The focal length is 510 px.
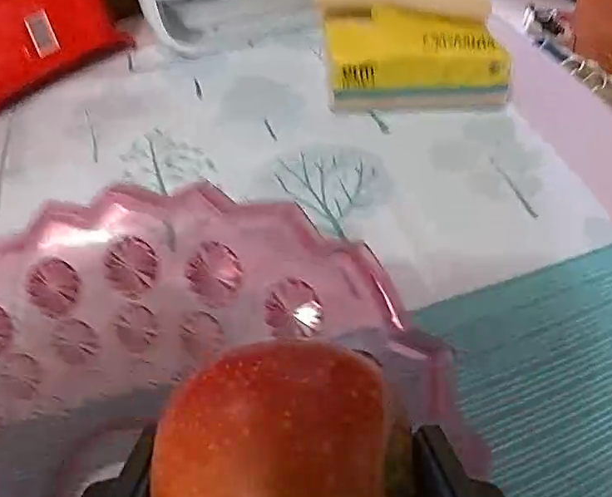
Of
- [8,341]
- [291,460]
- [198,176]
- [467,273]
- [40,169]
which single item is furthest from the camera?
[40,169]

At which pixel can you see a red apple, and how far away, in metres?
(283,487), 0.077 metres

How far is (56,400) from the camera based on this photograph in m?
0.23

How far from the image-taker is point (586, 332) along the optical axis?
242 mm

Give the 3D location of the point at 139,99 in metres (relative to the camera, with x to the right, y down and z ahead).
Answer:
(-0.147, -0.136, 0.425)

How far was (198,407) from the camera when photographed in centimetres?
9.2

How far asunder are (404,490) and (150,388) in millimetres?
174

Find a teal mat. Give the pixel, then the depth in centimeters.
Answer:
[607, 379], 22.3 centimeters

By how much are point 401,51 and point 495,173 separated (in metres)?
0.11

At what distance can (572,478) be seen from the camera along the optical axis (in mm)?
193

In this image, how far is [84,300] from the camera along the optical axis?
0.776 ft

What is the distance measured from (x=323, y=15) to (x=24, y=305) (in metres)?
0.31

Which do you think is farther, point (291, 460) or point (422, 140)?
point (422, 140)

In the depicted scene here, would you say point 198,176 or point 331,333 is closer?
point 331,333

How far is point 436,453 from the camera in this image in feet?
0.30

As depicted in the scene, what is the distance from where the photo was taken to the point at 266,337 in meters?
0.22

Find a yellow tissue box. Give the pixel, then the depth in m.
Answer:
(416, 63), 0.344 m

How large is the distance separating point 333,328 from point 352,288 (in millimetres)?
18

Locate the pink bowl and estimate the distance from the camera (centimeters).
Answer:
[91,296], 23.7 centimeters

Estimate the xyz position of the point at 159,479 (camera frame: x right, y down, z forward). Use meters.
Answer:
(-0.028, 0.043, 0.086)

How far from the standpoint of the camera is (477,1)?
33.6cm
